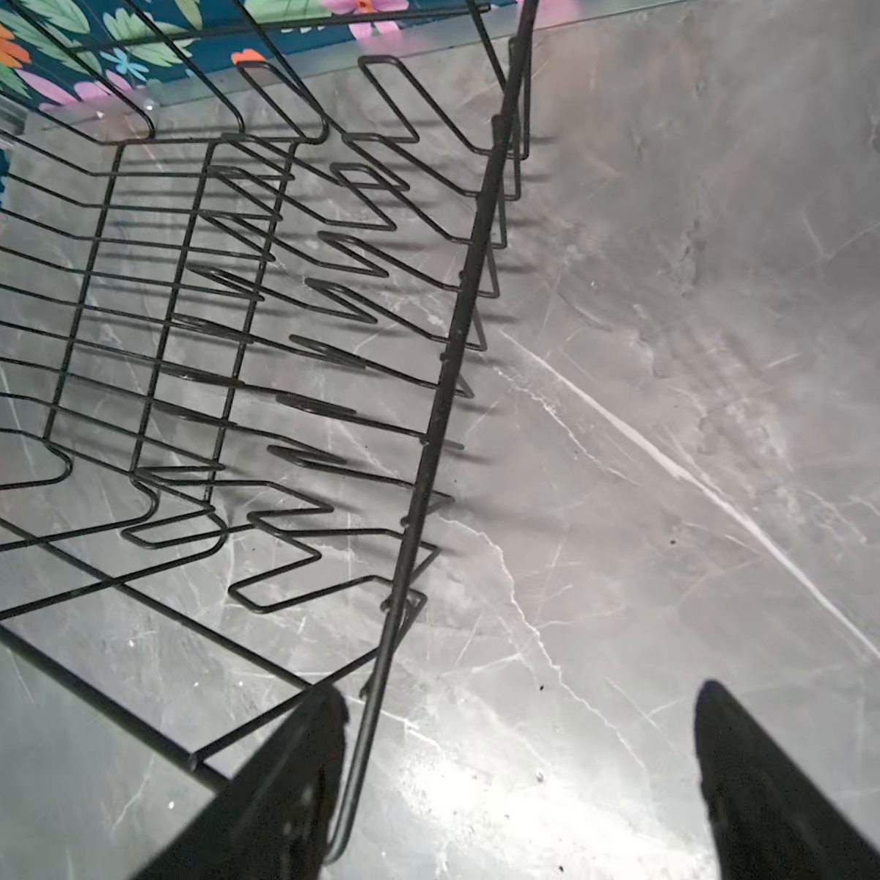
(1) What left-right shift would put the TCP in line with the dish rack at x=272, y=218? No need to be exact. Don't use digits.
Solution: left by seventeen centimetres
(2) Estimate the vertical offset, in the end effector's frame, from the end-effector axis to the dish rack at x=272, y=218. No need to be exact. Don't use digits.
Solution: up by five centimetres
